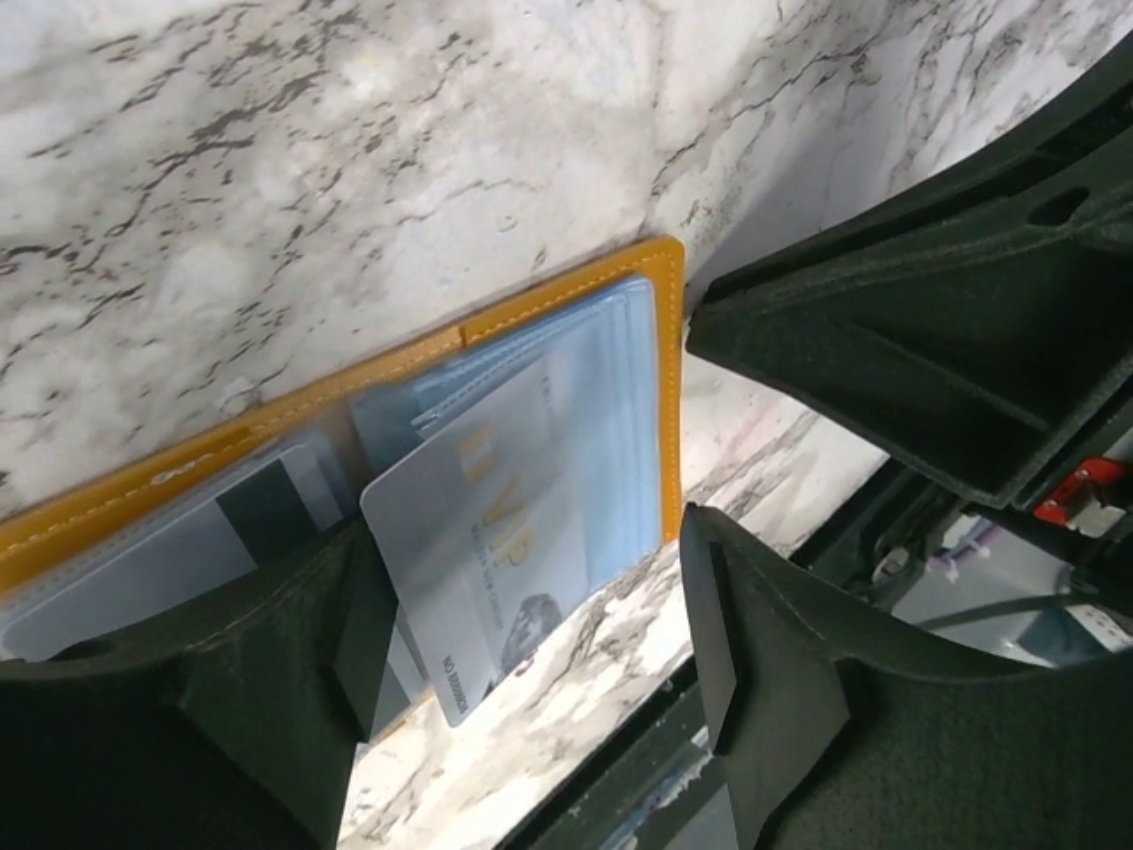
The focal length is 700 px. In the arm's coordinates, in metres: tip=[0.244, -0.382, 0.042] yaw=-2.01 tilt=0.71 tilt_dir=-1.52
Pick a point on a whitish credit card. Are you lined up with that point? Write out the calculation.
Whitish credit card: pixel (487, 533)
Going straight down, the gripper lands at: (509, 493)
Offset right in the image ≈ -0.007 m
Offset up in the image ≈ -0.008 m
Image right, in the arm's axes = (cos(yaw), sin(yaw)) = (cos(-2.01), sin(-2.01)) = (-0.425, -0.905)
Image up, in the arm's axes = (-sin(yaw), cos(yaw)) = (0.905, -0.425)
Move = offset right * image right + offset up * image up = -0.007 * (-0.425, -0.905) + (-0.008) * (0.905, -0.425) = (-0.004, 0.010) m
Goal = tip + move = (0.244, -0.382) + (-0.004, 0.010) = (0.240, -0.372) m
Distance to move = sqrt((-0.004)^2 + 0.010^2) = 0.011 m
Lined up (within 0.02 m)? 0.011 < 0.02, so yes
